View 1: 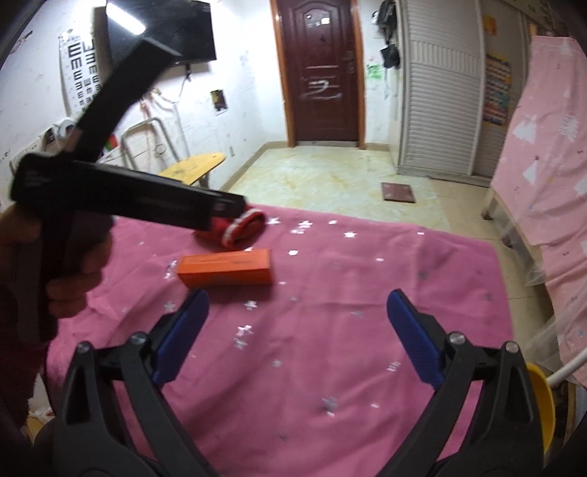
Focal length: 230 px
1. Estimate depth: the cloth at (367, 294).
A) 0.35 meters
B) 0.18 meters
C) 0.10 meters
B
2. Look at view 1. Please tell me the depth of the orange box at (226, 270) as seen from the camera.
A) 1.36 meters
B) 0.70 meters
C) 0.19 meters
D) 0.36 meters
C
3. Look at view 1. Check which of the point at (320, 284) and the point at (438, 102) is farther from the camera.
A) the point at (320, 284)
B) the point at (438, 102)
B
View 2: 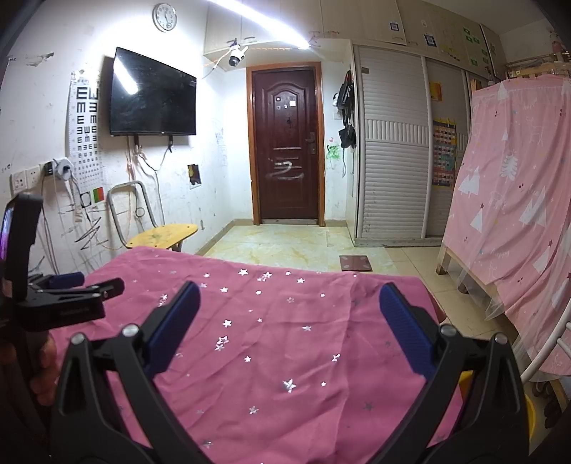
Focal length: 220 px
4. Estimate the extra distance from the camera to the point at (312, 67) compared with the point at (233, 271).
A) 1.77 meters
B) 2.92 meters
A
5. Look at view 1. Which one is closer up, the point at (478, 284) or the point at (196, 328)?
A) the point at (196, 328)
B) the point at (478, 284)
A
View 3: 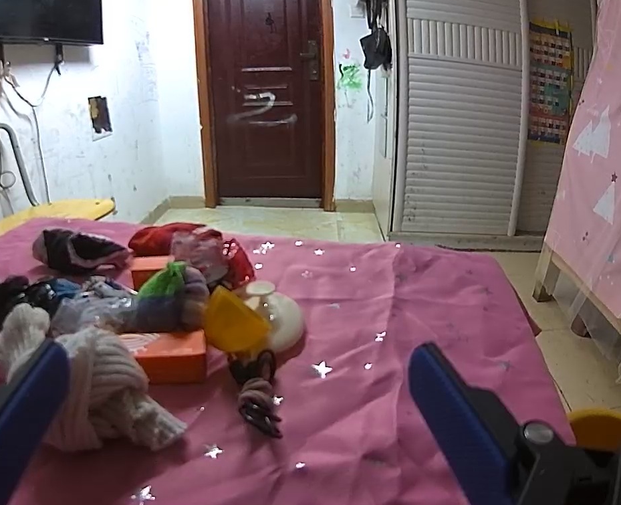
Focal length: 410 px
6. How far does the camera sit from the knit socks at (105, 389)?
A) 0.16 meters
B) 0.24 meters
A
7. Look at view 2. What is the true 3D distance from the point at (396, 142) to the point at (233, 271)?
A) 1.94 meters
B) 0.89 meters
A
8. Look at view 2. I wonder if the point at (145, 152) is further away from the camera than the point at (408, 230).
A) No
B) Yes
A
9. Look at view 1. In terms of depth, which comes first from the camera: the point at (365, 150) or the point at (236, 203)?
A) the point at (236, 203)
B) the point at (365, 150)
A
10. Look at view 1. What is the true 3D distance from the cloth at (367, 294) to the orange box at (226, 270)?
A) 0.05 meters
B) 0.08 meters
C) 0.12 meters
C
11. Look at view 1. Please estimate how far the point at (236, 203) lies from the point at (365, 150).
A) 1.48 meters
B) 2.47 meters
B
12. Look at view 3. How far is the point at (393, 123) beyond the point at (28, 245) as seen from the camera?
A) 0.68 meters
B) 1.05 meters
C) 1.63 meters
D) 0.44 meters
C
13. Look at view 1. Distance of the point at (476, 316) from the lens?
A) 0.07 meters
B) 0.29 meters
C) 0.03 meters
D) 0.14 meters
D
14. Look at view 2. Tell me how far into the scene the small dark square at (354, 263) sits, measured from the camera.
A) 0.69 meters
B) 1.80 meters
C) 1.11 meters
B
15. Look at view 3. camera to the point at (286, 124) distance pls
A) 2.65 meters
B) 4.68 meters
A
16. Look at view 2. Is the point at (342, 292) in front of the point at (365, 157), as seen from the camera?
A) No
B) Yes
B
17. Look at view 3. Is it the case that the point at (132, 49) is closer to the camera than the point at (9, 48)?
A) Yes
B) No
B
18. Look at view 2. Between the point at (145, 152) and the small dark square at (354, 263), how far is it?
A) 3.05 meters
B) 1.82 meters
B
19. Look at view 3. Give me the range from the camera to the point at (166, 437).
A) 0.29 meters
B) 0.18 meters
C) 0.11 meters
B
